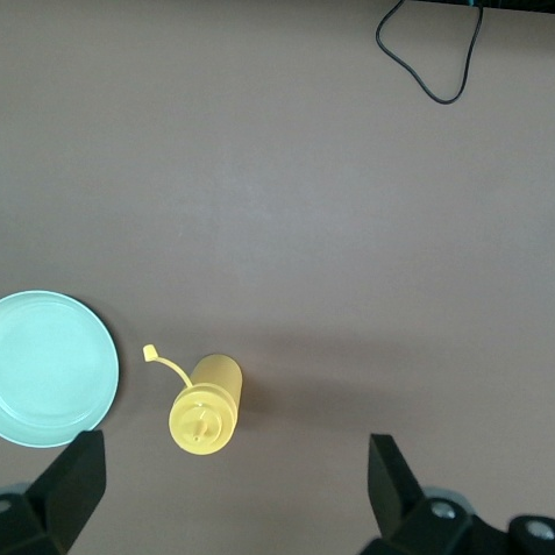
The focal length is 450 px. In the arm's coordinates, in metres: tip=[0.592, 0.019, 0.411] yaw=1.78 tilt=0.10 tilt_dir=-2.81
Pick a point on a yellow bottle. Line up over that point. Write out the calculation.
Yellow bottle: pixel (204, 412)
Going straight down, the gripper lands at: (263, 322)
Gap right in the image ≈ -0.051 m
Gap up in the image ≈ -0.064 m
Image right, in the arm's axes = (cos(yaw), sin(yaw)) = (cos(1.78), sin(1.78)) = (-0.208, 0.978)
Image up, in the arm's axes = (-sin(yaw), cos(yaw)) = (-0.978, -0.208)
Move = gap right × image right + gap up × image up = -0.051 × (-0.208, 0.978) + (-0.064) × (-0.978, -0.208) = (0.073, -0.037) m
New position = tip + move = (0.592, 0.019) + (0.073, -0.037) = (0.665, -0.018) m
Length of the move = √(0.073² + (-0.037)²) = 0.082 m
Already lined up (within 0.02 m)? 0.082 ≥ 0.02, so no
